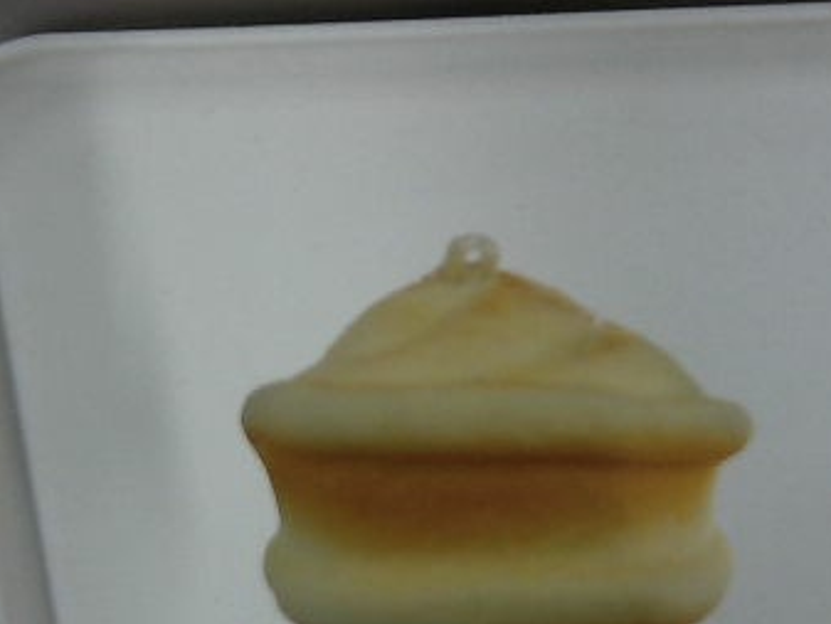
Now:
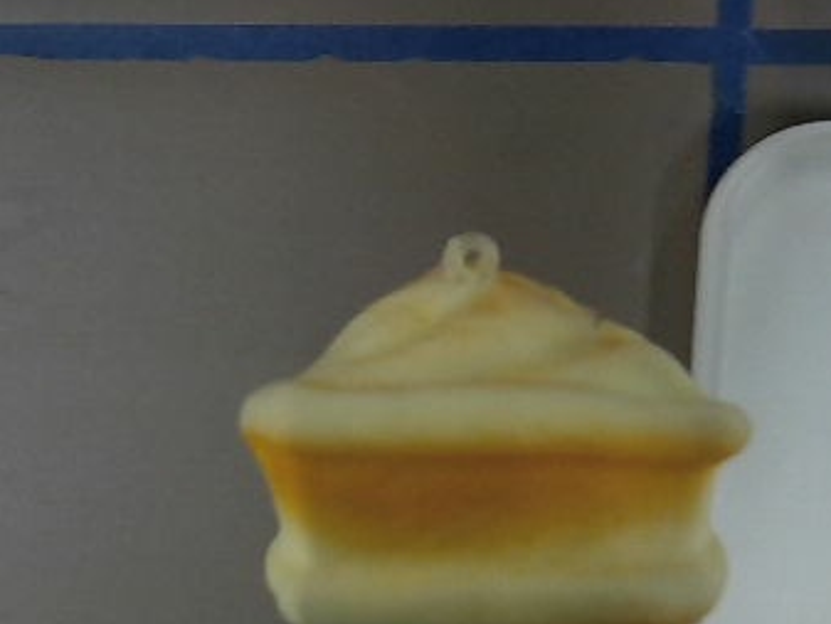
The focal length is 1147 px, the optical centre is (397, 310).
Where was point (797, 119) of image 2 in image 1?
[38, 30]
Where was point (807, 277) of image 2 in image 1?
[96, 235]
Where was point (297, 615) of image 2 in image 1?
moved
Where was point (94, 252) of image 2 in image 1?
out of view
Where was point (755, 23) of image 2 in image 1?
out of view
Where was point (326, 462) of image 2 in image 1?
moved
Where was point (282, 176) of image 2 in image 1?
out of view
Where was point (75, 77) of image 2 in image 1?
out of view
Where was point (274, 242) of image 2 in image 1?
out of view
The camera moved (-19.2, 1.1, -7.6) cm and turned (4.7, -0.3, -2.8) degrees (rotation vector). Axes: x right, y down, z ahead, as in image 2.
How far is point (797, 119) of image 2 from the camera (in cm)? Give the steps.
Same point in image 1: (38, 30)
Lens distortion: small
Without the rotation = (38, 30) rotated by (-4.7, 0.3, 2.8) degrees = (62, 112)
Shift in x = 62 - 797 = -735 px
Pixels from centre = 62 - 397 = -335 px
Depth = (focal length * move right - pixels from centre * move ahead) / shift = (1147 * (-19.2) - (-335) * (-7.6)) / (-735) = (-22022.4 - 2546) / (-735) = -24568.4 / (-735) = 33.4 cm
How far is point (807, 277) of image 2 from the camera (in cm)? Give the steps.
Same point in image 1: (96, 235)
Lens distortion: small
Without the rotation = (96, 235) rotated by (-4.7, 0.3, 2.8) degrees = (105, 315)
Shift in x = 105 - 807 = -702 px
Pixels from centre = 105 - 397 = -292 px
Depth = (focal length * move right - pixels from centre * move ahead) / shift = (1147 * (-19.2) - (-292) * (-7.6)) / (-702) = (-22022.4 - 2219.2) / (-702) = -24241.6 / (-702) = 34.5 cm
